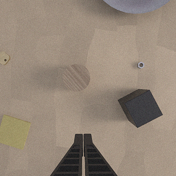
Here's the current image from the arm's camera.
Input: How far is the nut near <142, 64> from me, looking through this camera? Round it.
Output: 22 centimeters.
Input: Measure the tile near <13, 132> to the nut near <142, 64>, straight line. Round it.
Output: 24 centimeters.
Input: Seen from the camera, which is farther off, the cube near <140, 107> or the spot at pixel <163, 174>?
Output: The spot at pixel <163, 174>.
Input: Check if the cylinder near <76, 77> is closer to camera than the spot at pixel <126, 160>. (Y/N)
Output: Y.
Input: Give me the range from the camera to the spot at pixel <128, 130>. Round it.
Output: 23 centimeters.
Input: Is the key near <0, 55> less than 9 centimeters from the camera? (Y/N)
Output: N.
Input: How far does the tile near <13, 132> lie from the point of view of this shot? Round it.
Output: 22 centimeters.
